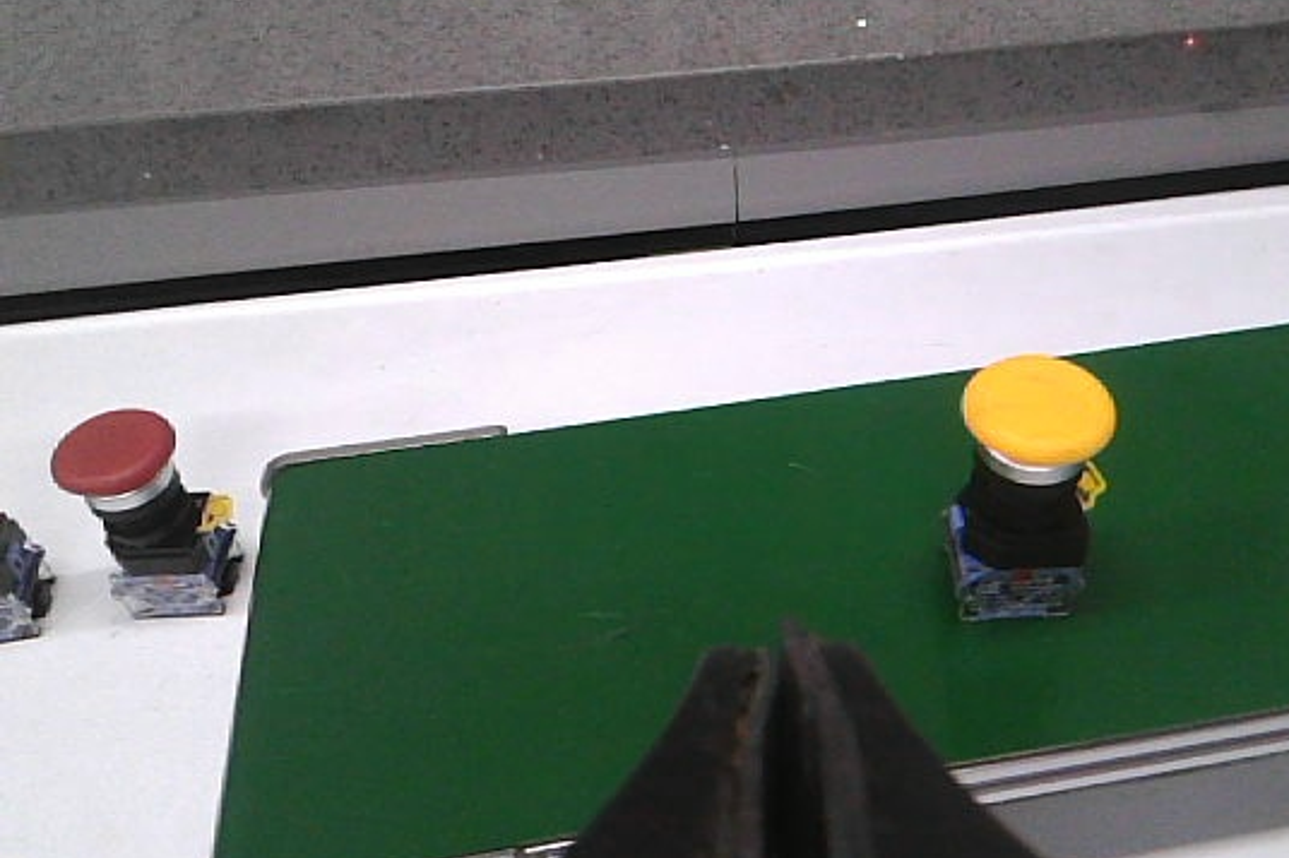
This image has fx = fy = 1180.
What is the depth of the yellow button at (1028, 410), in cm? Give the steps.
Actual size ≈ 3.7 cm
Endpoints: (963, 410), (1114, 410)
Size in pixels = 1114 - 963 = 151 px
Distance = focal length · actual size / size in pixels = 1180 · 3.7 / 151 = 28.9 cm
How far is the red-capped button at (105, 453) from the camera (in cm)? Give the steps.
Actual size ≈ 3.7 cm
Endpoints: (54, 453), (171, 453)
Size in pixels = 171 - 54 = 117 px
Distance = focal length · actual size / size in pixels = 1180 · 3.7 / 117 = 37.3 cm
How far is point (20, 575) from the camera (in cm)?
42.1
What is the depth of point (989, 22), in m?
0.542
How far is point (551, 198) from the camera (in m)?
0.561
